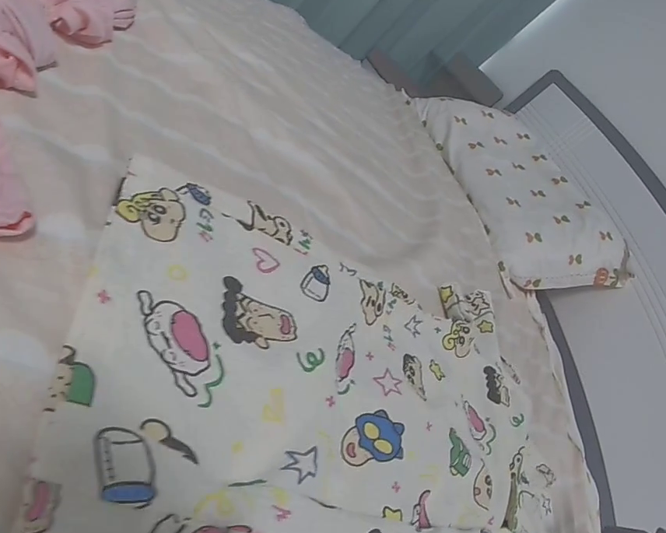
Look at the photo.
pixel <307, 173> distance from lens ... 0.44 metres
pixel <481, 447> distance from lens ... 0.42 metres
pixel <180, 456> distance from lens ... 0.16 metres
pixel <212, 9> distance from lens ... 0.63 metres
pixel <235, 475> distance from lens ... 0.18 metres
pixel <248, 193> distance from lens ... 0.34 metres
